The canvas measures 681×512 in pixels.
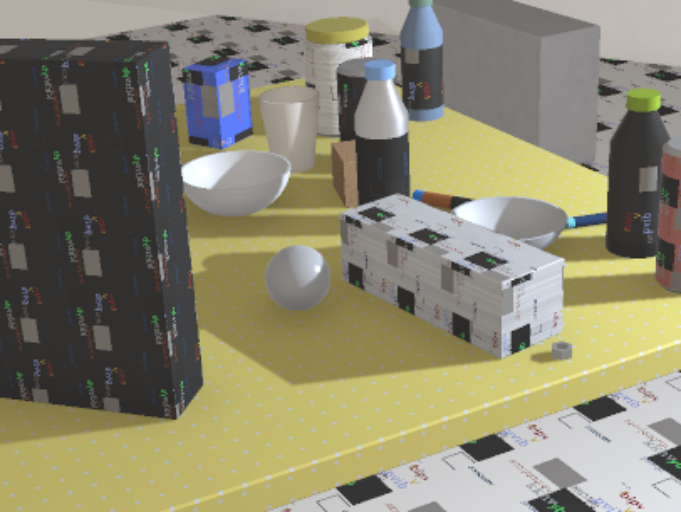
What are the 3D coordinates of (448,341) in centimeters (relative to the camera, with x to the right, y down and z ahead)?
(9.2, 7.3, 112.2)

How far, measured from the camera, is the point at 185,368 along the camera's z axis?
102.8 cm

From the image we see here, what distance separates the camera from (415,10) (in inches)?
64.00

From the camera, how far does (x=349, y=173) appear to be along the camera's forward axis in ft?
4.581

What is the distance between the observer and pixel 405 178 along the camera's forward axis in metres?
1.328

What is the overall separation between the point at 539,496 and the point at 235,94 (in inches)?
45.35

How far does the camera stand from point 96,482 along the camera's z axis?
94.3 cm

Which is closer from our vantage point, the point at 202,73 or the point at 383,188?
the point at 383,188

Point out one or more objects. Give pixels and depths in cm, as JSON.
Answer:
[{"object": "box", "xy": [71, 220], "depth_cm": 97.0}, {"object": "bowl", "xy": [517, 219], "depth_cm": 132.8}, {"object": "bottle", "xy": [421, 59], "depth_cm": 163.6}]

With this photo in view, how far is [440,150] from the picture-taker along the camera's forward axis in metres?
1.566

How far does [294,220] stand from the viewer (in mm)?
1387

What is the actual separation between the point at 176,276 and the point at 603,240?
490 mm

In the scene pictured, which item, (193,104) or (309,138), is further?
(193,104)

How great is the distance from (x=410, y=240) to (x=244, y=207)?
28.3 cm

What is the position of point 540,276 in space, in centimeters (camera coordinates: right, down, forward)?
(16.5, 1.7, 108.7)

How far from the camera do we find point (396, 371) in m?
1.077

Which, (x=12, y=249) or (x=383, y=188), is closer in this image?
(x=12, y=249)

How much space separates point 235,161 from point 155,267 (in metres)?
0.515
